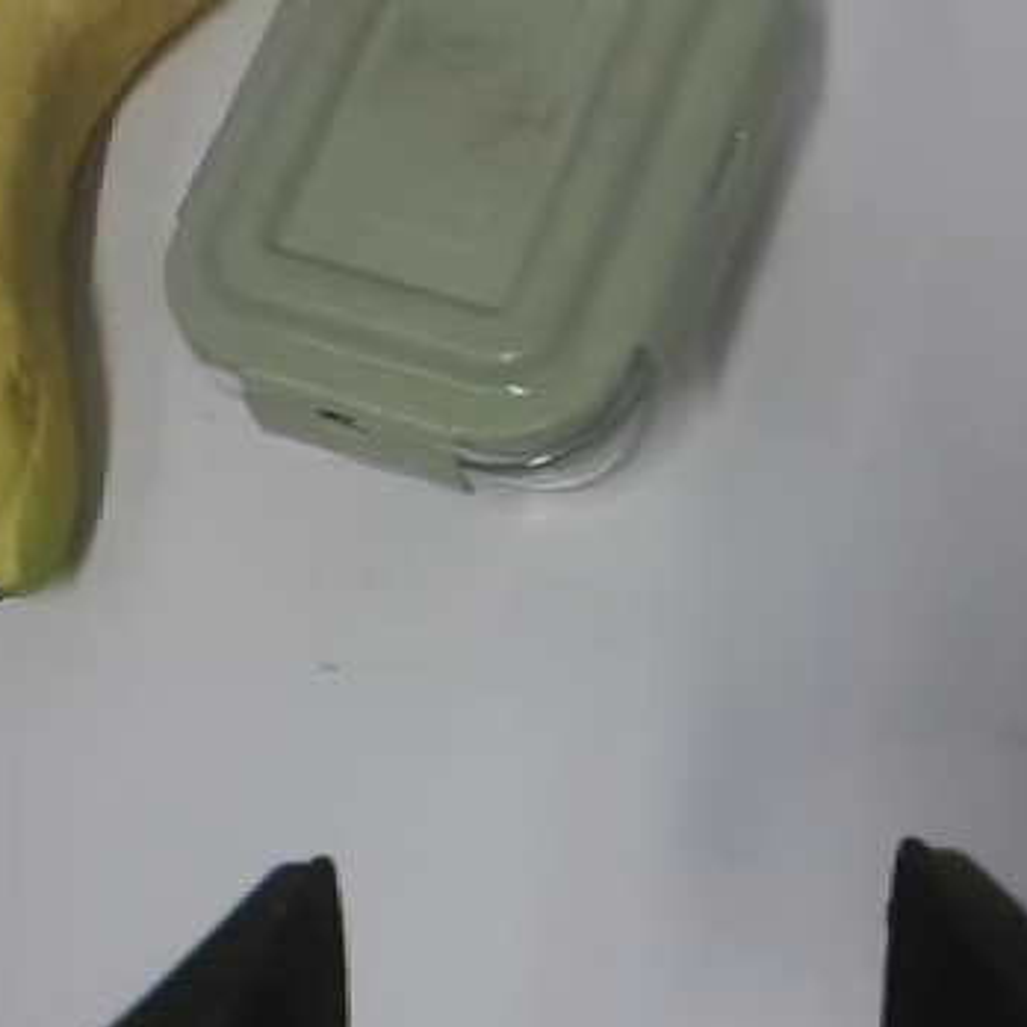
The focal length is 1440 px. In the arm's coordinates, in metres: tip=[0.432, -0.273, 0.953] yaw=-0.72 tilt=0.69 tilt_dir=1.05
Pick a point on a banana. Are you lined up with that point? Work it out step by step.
Banana: at (1, 296)
Spot straight below the gripper: (736, 988)
Gap right in the image ≈ -0.159 m
Gap up in the image ≈ 0.155 m
Image right, in the arm's axes = (cos(yaw), sin(yaw)) = (cos(-0.72), sin(-0.72)) = (0.752, -0.659)
Image up, in the arm's axes = (-sin(yaw), cos(yaw)) = (0.659, 0.752)
Move = gap right × image right + gap up × image up = -0.159 × (0.752, -0.659) + 0.155 × (0.659, 0.752) = (-0.017, 0.221) m
Goal = tip + move = (0.432, -0.273) + (-0.017, 0.221) = (0.415, -0.052) m
Distance to move = √((-0.017)² + 0.221²) = 0.222 m
Lined up (within 0.02 m)? 0.222 ≥ 0.02, so no
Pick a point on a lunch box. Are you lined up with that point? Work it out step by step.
Lunch box: at (485, 222)
Spot straight below the gripper: (736, 988)
Gap right in the image ≈ -0.040 m
Gap up in the image ≈ 0.144 m
Image right, in the arm's axes = (cos(yaw), sin(yaw)) = (cos(-0.72), sin(-0.72)) = (0.752, -0.659)
Image up, in the arm's axes = (-sin(yaw), cos(yaw)) = (0.659, 0.752)
Move = gap right × image right + gap up × image up = -0.040 × (0.752, -0.659) + 0.144 × (0.659, 0.752) = (0.065, 0.135) m
Goal = tip + move = (0.432, -0.273) + (0.065, 0.135) = (0.497, -0.138) m
Distance to move = √(0.065² + 0.135²) = 0.150 m
Lined up (within 0.02 m)? 0.150 ≥ 0.02, so no
